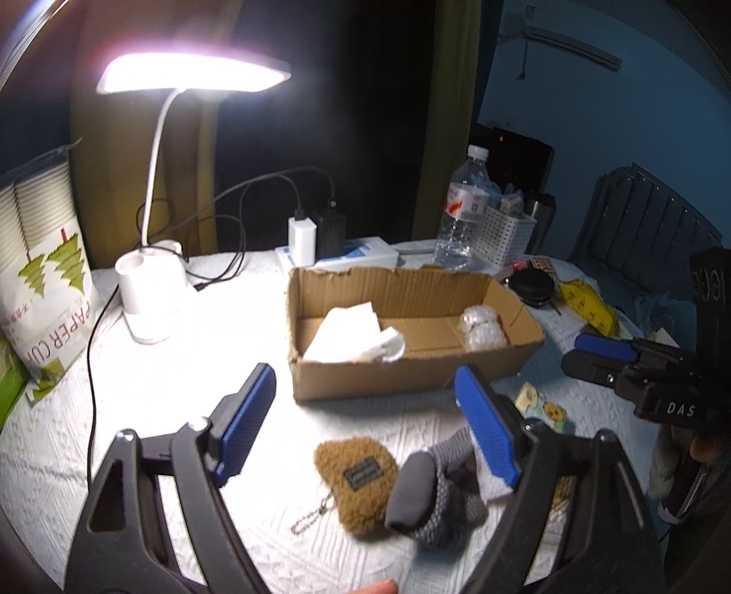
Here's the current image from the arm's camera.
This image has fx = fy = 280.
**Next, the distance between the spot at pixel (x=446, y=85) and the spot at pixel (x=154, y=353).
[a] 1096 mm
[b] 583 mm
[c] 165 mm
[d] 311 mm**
a

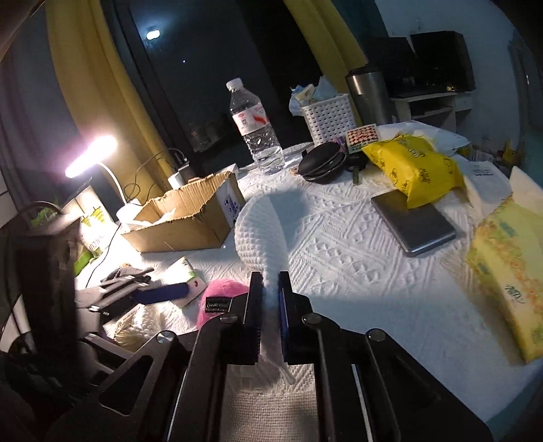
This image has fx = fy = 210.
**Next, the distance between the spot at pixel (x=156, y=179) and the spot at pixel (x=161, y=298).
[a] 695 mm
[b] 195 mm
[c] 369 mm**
a

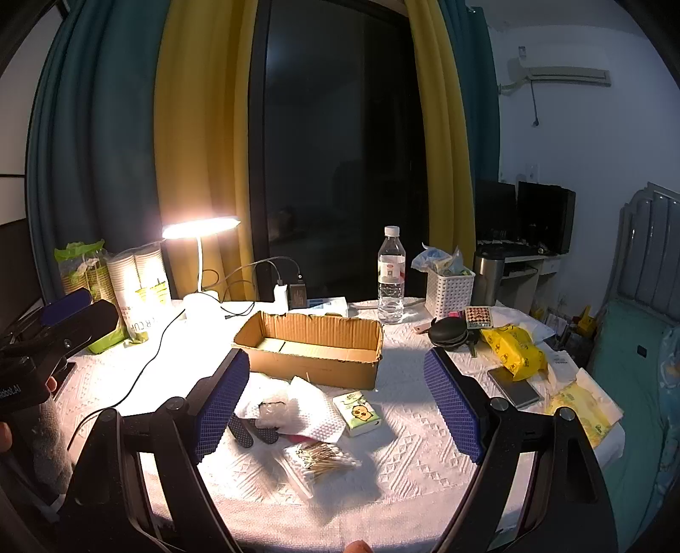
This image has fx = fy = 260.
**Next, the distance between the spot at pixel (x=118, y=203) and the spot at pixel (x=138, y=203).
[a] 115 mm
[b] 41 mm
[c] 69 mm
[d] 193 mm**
c

